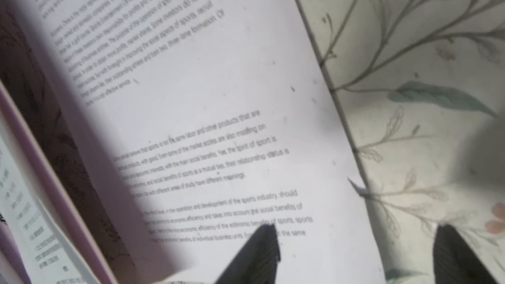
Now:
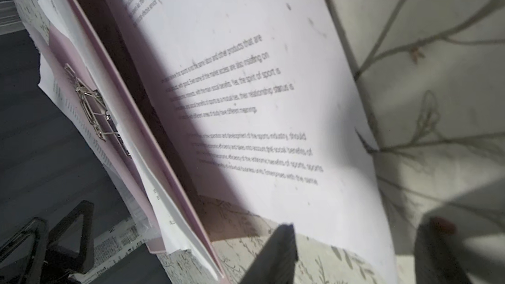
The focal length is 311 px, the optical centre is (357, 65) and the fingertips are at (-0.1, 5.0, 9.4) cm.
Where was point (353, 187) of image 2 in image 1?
[344, 229]
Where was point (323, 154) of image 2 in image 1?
[315, 206]
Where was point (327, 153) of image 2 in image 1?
[318, 204]
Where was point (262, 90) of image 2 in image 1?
[253, 157]
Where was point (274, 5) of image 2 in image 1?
[277, 88]
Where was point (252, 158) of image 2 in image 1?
[231, 224]
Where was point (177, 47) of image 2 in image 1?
[148, 124]
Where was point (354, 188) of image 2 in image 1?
[345, 229]
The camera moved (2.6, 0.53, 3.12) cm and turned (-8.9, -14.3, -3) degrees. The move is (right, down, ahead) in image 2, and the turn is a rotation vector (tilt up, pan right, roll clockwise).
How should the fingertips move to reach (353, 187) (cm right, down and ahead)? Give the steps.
In image 1: (344, 229)
Lens distortion: small
Corrected for the turn = (344, 229) rotated by (8.9, 14.3, 3) degrees = (414, 175)
Shift in x = 414 - 353 = 61 px
Pixels from centre = 414 - 357 = 57 px
Depth = (focal length * move right - pixels from centre * move ahead) / shift = (311 * 2.6 - 57 * 3.12) / 61 = (808.6 - 177.84) / 61 = 630.76 / 61 = 10.3 cm
Right of the camera ≈ -0.1 cm
Down from the camera ≈ 3.8 cm
Offset = (right, down, depth) - fingertips = (-0.1, 3.8, 10.3) - (-0.1, 5.0, 9.4) = (0.0, -1.2, 0.9) cm
Between the fingers? maybe
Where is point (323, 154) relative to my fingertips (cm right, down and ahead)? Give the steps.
In image 1: (315, 206)
Lens distortion: small
Corrected for the turn = (315, 206) rotated by (8.9, 14.3, 3) degrees = (388, 150)
Shift in x = 388 - 323 = 65 px
Pixels from centre = 388 - 357 = 31 px
Depth = (focal length * move right - pixels from centre * move ahead) / shift = (311 * 2.6 - 31 * 3.12) / 65 = (808.6 - 96.72) / 65 = 711.88 / 65 = 11.0 cm
Right of the camera = (x - centre x) * depth / focal length = (323 - 357) * 11.0 / 311 = -1.2 cm
Down from the camera = (y - centre y) * depth / focal length = (154 - 65) * 11.0 / 311 = 3.1 cm
Offset = (right, down, depth) - fingertips = (-1.2, 3.1, 11.0) - (-0.1, 5.0, 9.4) = (-1.1, -1.9, 1.6) cm
Between the fingers? no
